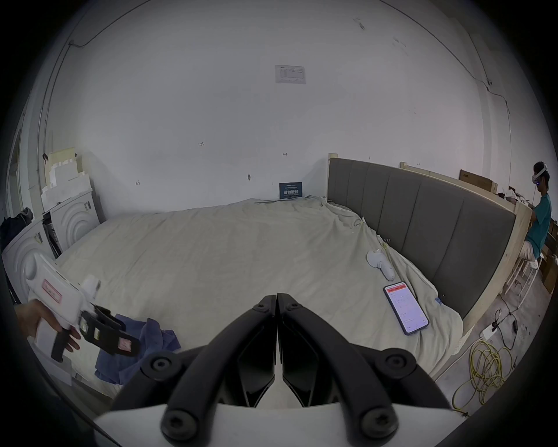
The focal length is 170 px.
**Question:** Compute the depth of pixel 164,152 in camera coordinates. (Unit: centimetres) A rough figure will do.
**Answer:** 99

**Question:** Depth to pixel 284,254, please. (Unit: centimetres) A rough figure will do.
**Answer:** 57

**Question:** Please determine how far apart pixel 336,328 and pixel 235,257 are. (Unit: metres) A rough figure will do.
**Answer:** 0.40

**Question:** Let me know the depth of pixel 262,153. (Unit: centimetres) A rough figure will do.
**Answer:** 112

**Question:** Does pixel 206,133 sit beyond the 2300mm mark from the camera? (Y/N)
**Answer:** N

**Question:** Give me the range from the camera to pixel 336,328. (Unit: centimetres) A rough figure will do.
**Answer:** 31

